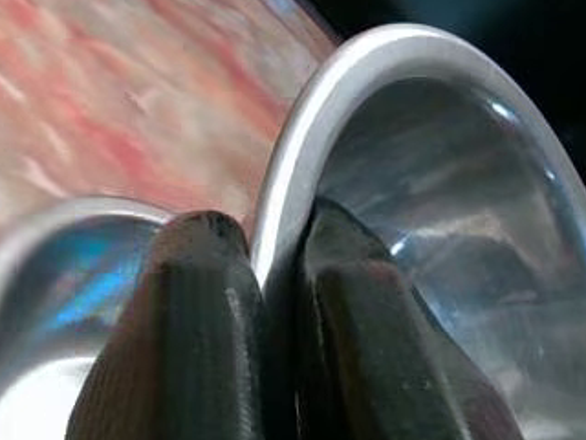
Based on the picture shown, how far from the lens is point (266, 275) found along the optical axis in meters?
0.084

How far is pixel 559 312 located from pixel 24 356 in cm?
13.9

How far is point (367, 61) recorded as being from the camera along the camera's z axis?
111 mm

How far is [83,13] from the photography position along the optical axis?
0.383 metres

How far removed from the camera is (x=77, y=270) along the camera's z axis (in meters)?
0.237

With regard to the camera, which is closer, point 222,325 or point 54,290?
point 222,325

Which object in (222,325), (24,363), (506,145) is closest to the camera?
(222,325)

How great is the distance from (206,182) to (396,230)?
23.2cm

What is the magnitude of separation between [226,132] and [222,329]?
1.265 feet

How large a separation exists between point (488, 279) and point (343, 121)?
0.083 metres

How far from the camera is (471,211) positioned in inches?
6.59

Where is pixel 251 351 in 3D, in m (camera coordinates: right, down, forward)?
(-0.004, 0.011, 0.066)

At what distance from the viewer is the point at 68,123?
30.9 cm

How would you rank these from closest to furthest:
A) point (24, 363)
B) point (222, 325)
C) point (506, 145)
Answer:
point (222, 325) → point (506, 145) → point (24, 363)

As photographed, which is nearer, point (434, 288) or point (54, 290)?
point (434, 288)

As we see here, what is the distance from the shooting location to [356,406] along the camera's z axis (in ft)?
0.206

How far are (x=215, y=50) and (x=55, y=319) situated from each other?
0.337m

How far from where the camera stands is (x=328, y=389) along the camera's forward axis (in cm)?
6.7

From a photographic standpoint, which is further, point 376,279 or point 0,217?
point 0,217

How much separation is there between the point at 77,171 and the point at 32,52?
6.6cm

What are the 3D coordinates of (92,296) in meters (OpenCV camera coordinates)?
(-0.065, 0.025, 0.239)

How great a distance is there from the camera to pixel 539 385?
175mm

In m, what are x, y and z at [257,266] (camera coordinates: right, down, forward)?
(-0.004, 0.005, 0.084)
